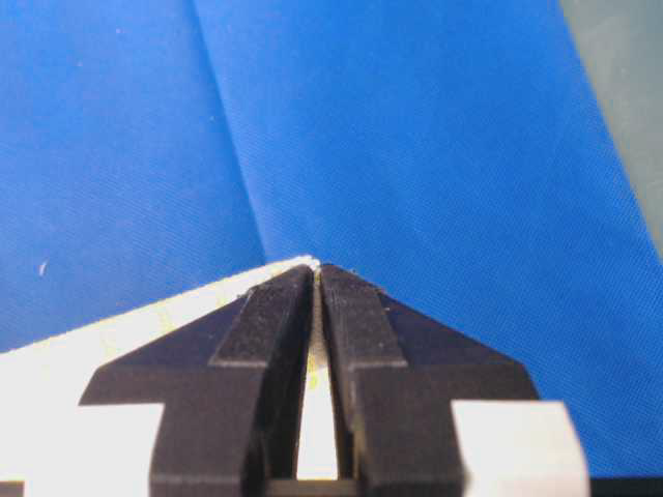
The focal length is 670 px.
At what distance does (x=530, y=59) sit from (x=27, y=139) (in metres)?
0.213

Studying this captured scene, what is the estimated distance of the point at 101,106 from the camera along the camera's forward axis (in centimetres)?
26.7

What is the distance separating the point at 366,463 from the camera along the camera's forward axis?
0.077 metres

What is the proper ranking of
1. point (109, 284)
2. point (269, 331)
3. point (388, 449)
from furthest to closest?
point (109, 284) > point (269, 331) > point (388, 449)

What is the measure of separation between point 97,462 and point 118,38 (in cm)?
23.5

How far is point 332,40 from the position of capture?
287 mm

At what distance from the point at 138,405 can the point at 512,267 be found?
21.4cm

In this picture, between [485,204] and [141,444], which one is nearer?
[141,444]

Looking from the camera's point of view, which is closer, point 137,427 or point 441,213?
point 137,427

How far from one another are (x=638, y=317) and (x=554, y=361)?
0.136 feet

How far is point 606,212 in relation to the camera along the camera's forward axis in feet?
0.922

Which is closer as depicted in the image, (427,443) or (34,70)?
(427,443)

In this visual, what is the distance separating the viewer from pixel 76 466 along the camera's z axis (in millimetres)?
76

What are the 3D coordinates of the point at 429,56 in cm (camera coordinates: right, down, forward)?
(4.4, -8.7, 29.0)

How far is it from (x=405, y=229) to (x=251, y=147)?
0.229 ft

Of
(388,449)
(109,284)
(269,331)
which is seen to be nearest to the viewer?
(388,449)

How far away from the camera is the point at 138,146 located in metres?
0.264

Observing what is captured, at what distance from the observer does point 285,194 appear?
26.6cm

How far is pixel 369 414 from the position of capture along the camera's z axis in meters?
0.078

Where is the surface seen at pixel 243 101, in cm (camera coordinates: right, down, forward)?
(-3.4, -6.4, 27.4)

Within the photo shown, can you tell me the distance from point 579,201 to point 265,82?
140 mm

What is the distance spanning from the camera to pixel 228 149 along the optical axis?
0.268m

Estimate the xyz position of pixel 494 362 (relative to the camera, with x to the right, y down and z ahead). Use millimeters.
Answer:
(22, 14, 88)
